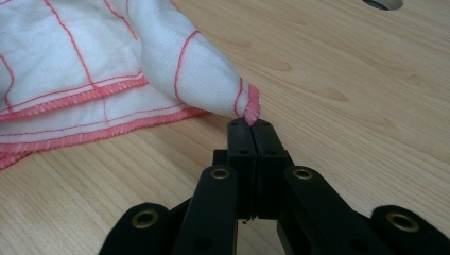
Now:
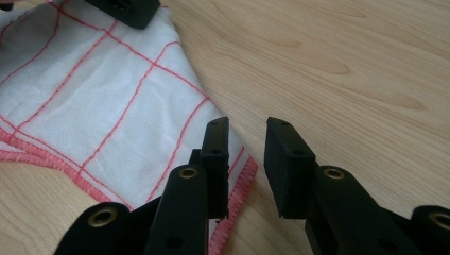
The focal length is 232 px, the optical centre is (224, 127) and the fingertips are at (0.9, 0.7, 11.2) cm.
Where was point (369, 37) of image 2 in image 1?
[308, 41]
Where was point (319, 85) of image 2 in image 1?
[264, 79]
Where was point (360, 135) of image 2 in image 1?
[296, 121]
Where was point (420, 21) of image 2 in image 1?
[348, 31]
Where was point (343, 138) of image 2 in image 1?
[282, 123]
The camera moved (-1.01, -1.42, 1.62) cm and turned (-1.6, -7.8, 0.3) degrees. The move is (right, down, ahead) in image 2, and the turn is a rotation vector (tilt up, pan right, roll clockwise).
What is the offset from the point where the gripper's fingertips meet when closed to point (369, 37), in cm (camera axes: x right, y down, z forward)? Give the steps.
In image 1: (308, 41)
Lens distortion: small, but there's too little parallax to triangulate reliably
Estimated depth ≈ 18.0 cm
Right of the camera ≈ 11.4 cm
Down from the camera ≈ -7.0 cm
From the fingertips = (right, down, depth) − fingertips = (11.4, -7.0, 18.0) − (0.9, 0.7, 11.2) = (10.5, -7.7, 6.8) cm
Would the fingertips close on that exact spot? no
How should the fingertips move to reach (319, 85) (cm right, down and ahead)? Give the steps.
In image 1: (264, 79)
Lens distortion: small
Without the rotation = (264, 79) rotated by (1.6, 7.8, -0.3) degrees = (298, 70)
Parallax in x = 298 − 319 = -21 px
Pixels from centre = 298 − 224 = 74 px
Depth = (focal length × move right − pixels from centre × move ahead) / parallax = (232 × (-1.01) − 74 × 1.62) / (-21) = (-234.32 − 119.88) / (-21) = -354.2 / (-21) = 16.9 cm
Right of the camera = (x − centre x) × depth / focal length = (319 − 224) × 16.9 / 232 = 6.9 cm
Down from the camera = (y − centre y) × depth / focal length = (85 − 127) × 16.9 / 232 = -3.1 cm
From the fingertips = (right, down, depth) − fingertips = (6.9, -3.1, 16.9) − (0.9, 0.7, 11.2) = (6.0, -3.8, 5.7) cm
Would the fingertips close on that exact spot? no
